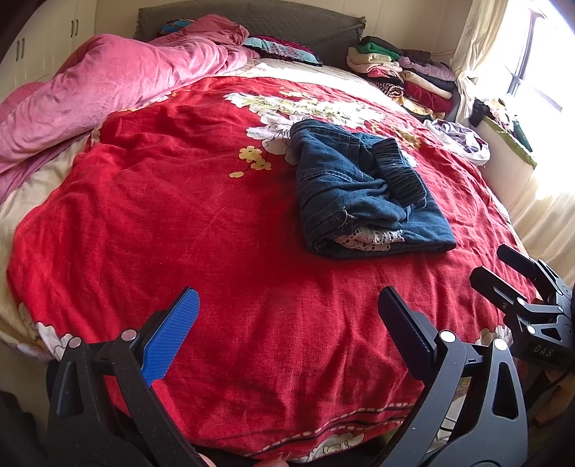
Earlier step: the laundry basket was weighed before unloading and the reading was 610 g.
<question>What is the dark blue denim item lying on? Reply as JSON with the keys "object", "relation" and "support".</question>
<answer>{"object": "dark blue denim item", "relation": "on", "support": "red floral bedspread"}</answer>
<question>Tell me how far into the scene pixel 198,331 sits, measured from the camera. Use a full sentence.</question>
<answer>From the lens, pixel 198,331 is about 0.134 m away.</answer>
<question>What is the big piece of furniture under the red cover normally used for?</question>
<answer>Sleeping</answer>
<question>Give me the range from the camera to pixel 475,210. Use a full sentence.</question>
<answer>The distance from the camera to pixel 475,210 comes out to 0.300 m.</answer>
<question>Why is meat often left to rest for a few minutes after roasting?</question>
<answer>Resting helps the meat hold on to its juices when it is cut.</answer>
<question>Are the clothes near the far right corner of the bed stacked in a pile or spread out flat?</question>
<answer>They are stacked in a pile.</answer>
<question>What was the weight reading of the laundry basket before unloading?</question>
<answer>The laundry basket's reading was 610 g.</answer>
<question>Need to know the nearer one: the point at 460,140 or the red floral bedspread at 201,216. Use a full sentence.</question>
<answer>In the depth comparison of the point at 460,140 and the red floral bedspread at 201,216, the closer one is the red floral bedspread.</answer>
